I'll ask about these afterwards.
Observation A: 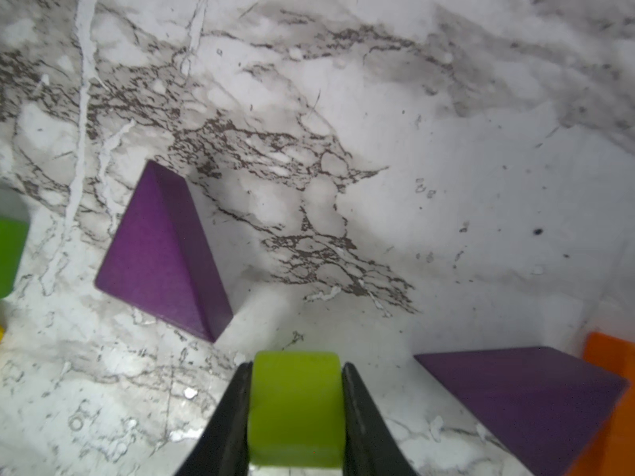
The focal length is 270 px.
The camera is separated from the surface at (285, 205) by 11.2 cm.
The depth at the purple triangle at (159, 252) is 7.9 cm.
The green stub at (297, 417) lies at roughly 7.8 cm from the camera.
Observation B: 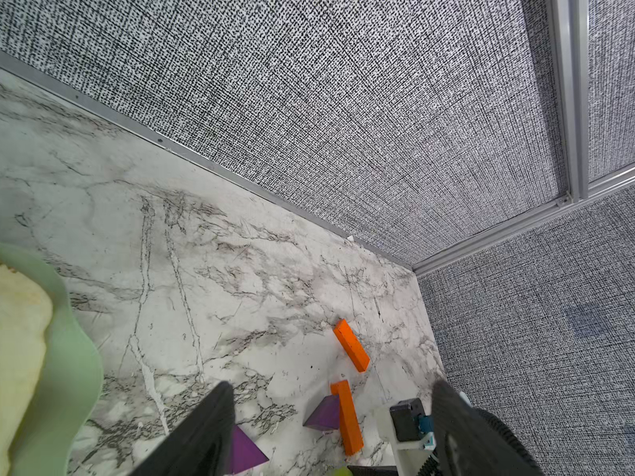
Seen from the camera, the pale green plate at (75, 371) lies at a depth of 18.1 cm.
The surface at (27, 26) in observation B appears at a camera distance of 28.3 cm.
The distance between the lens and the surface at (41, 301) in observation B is 17.4 cm.
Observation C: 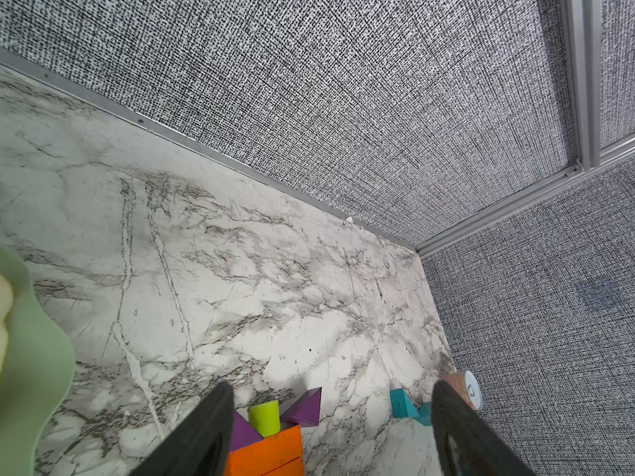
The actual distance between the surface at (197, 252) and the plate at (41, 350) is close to 16.8 cm.
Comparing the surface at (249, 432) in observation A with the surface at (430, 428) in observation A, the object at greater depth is the surface at (430, 428) in observation A.
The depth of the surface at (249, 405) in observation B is 30.8 cm.
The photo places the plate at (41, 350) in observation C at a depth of 17.0 cm.
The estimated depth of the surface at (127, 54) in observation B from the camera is 31.7 cm.
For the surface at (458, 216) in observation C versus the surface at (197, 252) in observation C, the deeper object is the surface at (458, 216) in observation C.
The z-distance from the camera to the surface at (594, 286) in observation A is 12.3 cm.
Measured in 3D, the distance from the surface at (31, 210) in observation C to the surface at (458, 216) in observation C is 83.4 cm.
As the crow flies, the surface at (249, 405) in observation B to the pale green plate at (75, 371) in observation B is 18.0 cm.
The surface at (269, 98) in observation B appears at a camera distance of 38.5 cm.
